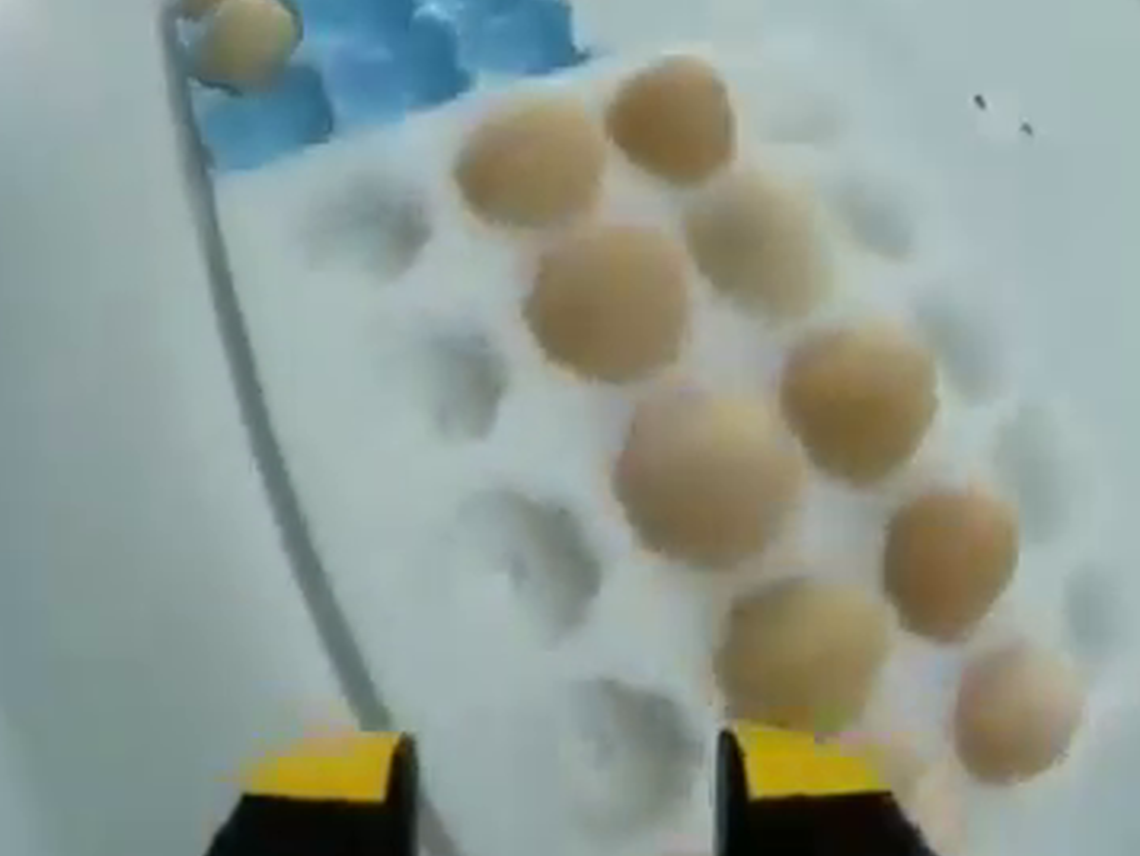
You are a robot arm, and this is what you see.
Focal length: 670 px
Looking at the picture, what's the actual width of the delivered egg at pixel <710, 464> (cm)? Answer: 4.3 centimeters
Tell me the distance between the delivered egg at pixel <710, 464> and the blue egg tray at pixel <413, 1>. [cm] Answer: 20.6 centimeters
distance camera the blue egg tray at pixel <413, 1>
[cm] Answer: 21.8 centimeters
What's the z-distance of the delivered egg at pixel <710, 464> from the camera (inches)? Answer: 5.9 inches
